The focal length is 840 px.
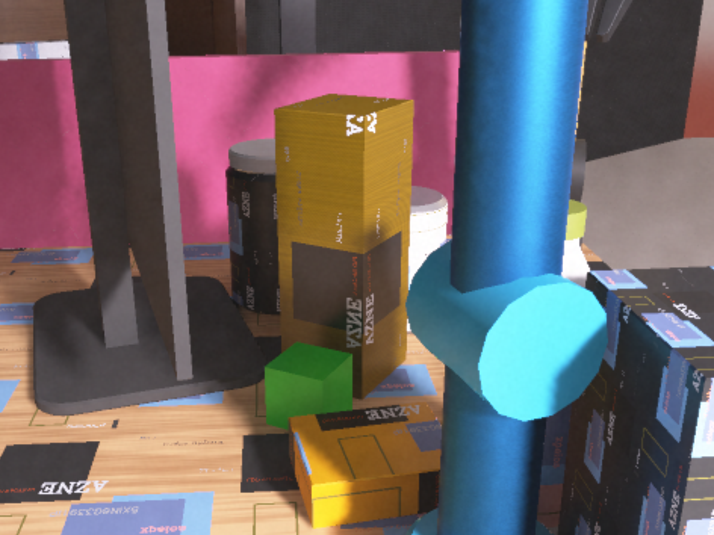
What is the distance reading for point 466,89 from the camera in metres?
0.31

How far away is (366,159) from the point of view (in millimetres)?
533

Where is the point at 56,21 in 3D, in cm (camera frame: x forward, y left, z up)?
(170.8, 62.1, 50.8)

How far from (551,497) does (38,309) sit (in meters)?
0.48

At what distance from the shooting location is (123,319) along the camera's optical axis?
2.103 feet

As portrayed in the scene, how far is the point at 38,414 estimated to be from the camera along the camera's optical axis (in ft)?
1.86

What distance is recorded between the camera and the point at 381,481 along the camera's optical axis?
1.494 feet

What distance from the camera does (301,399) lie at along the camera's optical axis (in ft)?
1.77

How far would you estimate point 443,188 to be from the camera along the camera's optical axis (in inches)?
42.94

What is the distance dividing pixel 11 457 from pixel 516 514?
32.7 cm

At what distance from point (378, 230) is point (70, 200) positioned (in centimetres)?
61.2

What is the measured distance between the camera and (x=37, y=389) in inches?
22.86

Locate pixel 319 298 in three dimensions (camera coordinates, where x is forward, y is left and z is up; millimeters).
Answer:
(580, 26, -22)

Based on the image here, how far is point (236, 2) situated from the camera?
1197 millimetres

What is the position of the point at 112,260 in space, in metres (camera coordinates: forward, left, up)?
(0.623, 0.185, 0.005)
